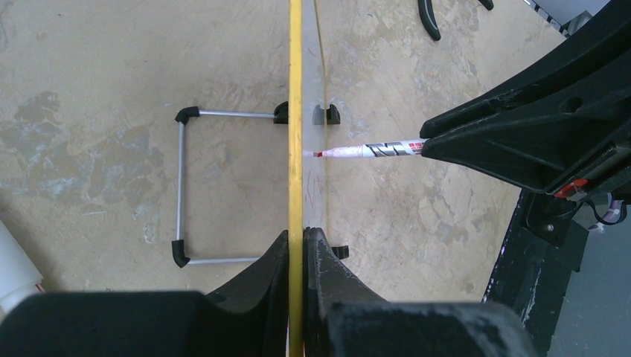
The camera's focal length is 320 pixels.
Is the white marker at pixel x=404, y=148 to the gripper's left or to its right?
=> Looks like right.
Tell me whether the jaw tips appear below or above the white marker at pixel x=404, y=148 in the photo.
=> The jaw tips appear below the white marker at pixel x=404, y=148 in the photo.
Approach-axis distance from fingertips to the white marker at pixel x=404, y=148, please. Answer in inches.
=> About 3.1 inches along the axis.
